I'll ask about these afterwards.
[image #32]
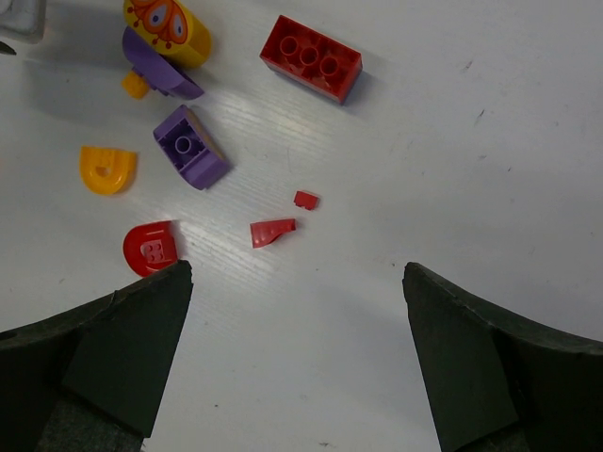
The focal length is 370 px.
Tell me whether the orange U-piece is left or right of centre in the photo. left
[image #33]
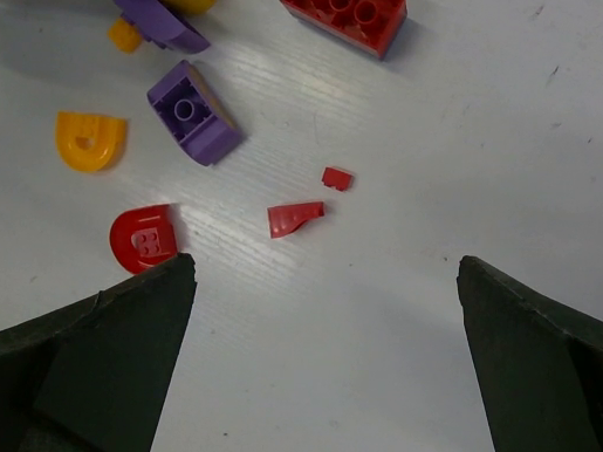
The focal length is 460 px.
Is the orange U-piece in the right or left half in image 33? left
